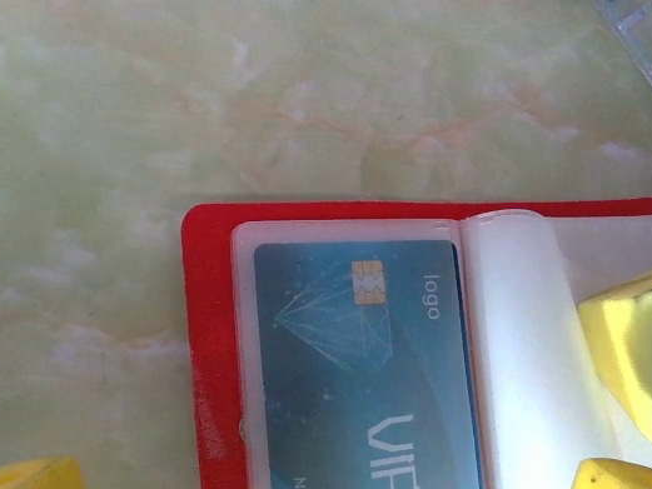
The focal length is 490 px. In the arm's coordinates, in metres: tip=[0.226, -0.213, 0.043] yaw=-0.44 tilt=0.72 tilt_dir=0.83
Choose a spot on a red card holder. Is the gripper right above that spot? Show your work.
Red card holder: at (210, 413)
Going straight down, the gripper lands at: (304, 441)
Offset right in the picture ≈ -0.021 m
Offset up in the picture ≈ 0.005 m
Picture right, in the arm's axes = (cos(yaw), sin(yaw)) = (cos(-0.44), sin(-0.44)) = (0.905, -0.426)
Picture up, in the arm's axes = (-sin(yaw), cos(yaw)) = (0.426, 0.905)
Move = offset right × picture right + offset up × picture up = -0.021 × (0.905, -0.426) + 0.005 × (0.426, 0.905) = (-0.017, 0.013) m
Target = tip + move = (0.226, -0.213) + (-0.017, 0.013) = (0.209, -0.200) m
Distance to move = √((-0.017)² + 0.013²) = 0.021 m
Lined up (within 0.02 m)? 0.021 ≥ 0.02, so no
